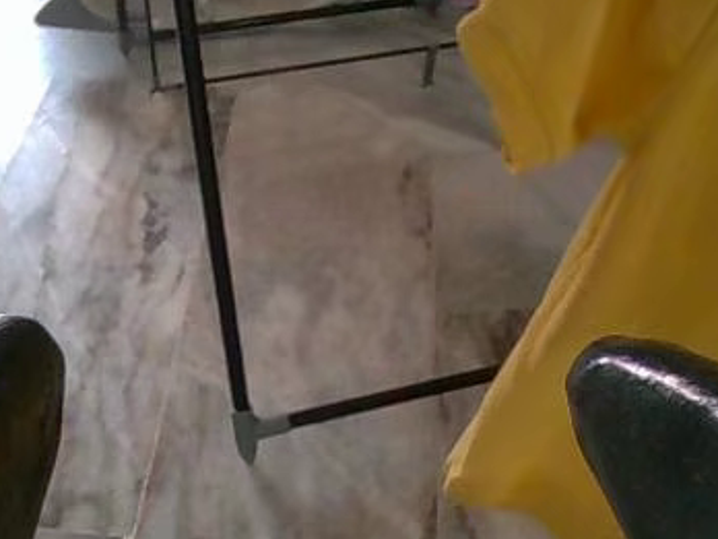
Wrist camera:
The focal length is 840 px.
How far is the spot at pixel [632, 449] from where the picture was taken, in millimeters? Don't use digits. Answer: Ninety-four millimetres.
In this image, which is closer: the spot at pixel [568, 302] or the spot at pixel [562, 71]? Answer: The spot at pixel [562, 71].
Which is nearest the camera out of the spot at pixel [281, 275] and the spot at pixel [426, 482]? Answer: The spot at pixel [426, 482].
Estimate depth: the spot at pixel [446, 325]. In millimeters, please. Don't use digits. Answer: One thousand forty-five millimetres.
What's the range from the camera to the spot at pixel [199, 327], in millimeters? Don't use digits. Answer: One thousand nine millimetres.
